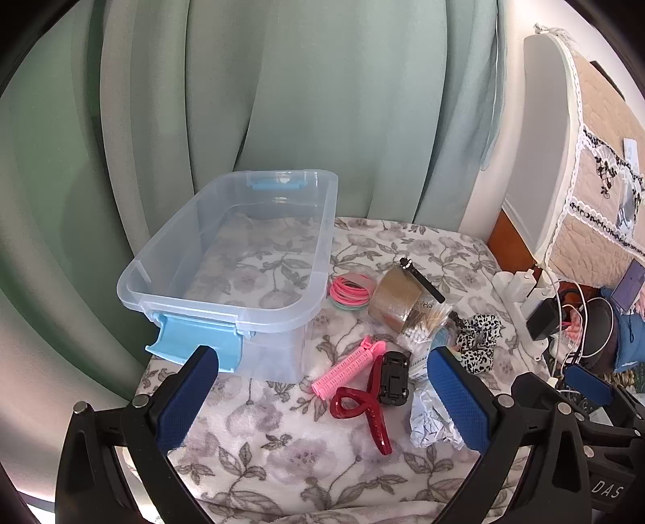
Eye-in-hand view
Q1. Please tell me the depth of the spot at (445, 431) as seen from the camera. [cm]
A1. The distance from the camera to the spot at (445, 431) is 19.4 centimetres.

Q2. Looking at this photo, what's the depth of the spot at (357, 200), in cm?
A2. The spot at (357, 200) has a depth from the camera of 52.3 centimetres.

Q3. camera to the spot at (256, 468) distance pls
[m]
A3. Looking through the camera, the spot at (256, 468) is about 0.205 metres away.

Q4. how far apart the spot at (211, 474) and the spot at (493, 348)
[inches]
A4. From the spot at (211, 474) to the spot at (493, 348) it is 16.6 inches.

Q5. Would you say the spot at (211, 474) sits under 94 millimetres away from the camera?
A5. nope

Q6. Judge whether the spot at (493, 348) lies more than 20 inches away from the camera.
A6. nope

